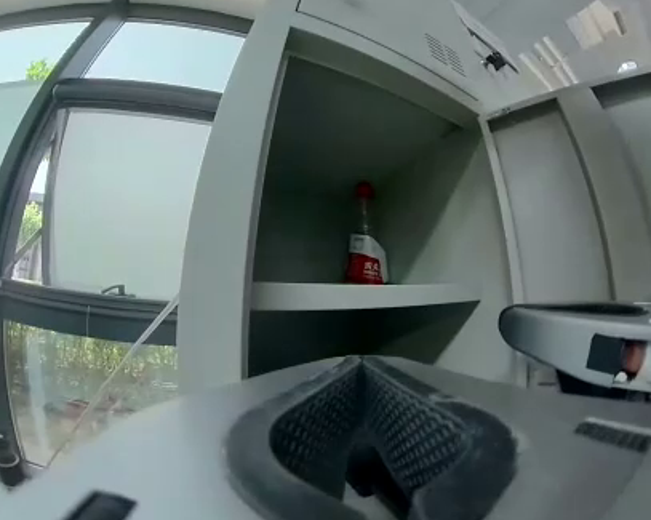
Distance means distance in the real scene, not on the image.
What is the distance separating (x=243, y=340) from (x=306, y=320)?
40.8cm

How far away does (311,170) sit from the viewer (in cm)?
43.8

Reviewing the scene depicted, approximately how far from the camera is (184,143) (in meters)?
0.875

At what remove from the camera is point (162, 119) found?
0.836 meters

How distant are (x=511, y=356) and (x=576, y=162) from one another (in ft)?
0.733

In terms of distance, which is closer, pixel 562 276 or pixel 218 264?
pixel 218 264

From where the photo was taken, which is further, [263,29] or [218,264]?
[263,29]

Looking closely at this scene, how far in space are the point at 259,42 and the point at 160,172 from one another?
3.096 feet

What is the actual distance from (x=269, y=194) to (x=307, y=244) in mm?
140

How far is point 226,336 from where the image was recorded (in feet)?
0.361

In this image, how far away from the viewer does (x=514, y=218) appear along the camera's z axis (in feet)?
0.709

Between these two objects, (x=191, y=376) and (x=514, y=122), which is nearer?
(x=191, y=376)

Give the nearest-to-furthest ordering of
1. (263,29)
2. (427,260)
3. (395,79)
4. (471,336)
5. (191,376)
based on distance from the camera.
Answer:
(191,376) < (263,29) < (395,79) < (471,336) < (427,260)

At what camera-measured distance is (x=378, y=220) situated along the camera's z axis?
0.496m

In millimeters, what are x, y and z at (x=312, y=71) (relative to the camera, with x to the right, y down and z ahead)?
(-19, -203, 219)

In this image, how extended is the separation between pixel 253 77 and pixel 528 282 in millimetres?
307

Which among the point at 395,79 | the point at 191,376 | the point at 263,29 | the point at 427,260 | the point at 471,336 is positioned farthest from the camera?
the point at 427,260

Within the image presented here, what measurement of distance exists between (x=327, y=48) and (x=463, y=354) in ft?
1.252

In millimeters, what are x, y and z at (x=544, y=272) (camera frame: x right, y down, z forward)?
(222, 18, 189)

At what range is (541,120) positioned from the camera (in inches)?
7.35

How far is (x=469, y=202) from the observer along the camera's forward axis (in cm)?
28.0

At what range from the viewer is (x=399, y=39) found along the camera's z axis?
206 mm

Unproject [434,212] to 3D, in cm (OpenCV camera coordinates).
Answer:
(16.8, -7.4, 34.5)
